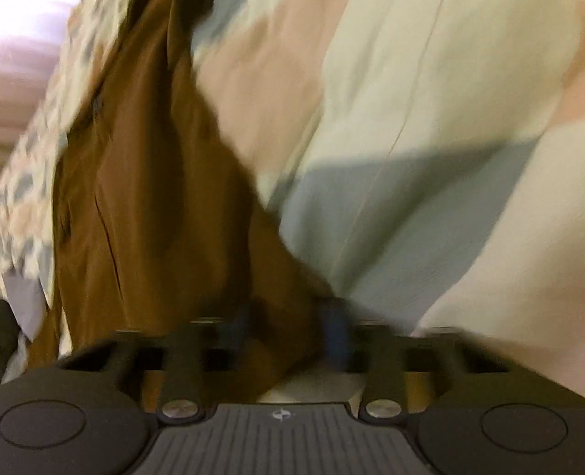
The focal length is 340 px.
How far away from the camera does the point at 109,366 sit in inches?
2.67

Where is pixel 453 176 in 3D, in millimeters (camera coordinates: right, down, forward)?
(59, -22, 114)

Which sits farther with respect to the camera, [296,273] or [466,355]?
[296,273]

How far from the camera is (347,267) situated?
138 mm

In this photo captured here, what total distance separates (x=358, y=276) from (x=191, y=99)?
0.540 ft

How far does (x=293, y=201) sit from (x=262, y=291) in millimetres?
43

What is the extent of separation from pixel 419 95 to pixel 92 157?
399 mm

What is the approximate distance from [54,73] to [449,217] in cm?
124.5

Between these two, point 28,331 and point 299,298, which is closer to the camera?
point 299,298

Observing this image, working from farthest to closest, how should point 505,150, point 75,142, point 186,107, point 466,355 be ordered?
point 75,142 → point 186,107 → point 505,150 → point 466,355

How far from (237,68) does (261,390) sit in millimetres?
179

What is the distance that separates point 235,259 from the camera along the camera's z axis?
16.6 centimetres

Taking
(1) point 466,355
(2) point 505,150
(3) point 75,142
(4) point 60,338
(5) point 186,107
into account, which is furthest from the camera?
(4) point 60,338

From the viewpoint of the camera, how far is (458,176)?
113mm

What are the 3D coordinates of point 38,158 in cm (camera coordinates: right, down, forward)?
(-79.2, -24.6, 83.0)

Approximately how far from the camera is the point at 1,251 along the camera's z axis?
100.7 centimetres

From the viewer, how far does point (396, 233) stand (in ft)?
0.421

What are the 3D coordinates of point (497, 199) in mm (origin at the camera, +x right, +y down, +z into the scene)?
(72, -13, 104)

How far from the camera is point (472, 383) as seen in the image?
0.061 meters

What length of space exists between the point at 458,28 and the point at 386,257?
100 millimetres

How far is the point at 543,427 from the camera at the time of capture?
0.145 ft

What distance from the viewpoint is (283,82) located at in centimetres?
16.7
